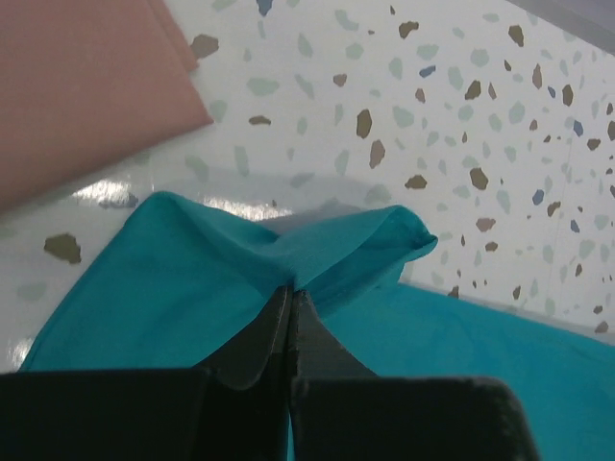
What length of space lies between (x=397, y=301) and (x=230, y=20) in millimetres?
223

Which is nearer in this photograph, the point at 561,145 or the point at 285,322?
the point at 285,322

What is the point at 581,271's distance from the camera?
0.358 meters

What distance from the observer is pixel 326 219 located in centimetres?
25.7

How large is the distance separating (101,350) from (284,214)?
0.134 meters

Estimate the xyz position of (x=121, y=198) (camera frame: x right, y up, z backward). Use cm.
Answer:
(-11.0, 2.0, -21.2)

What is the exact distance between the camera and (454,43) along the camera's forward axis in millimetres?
290

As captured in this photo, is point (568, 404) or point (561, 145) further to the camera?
point (568, 404)

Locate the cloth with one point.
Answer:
(317,250)

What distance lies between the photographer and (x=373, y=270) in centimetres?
25.5

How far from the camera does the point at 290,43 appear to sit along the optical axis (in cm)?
24.3

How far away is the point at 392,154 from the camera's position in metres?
0.275

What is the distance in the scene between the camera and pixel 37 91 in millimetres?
169

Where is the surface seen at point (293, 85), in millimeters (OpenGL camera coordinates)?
(-13, 97, -245)

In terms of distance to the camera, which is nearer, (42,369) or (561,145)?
(42,369)

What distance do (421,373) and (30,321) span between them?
0.264 meters

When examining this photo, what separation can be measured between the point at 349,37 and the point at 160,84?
0.447ft

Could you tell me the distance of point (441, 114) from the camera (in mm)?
289
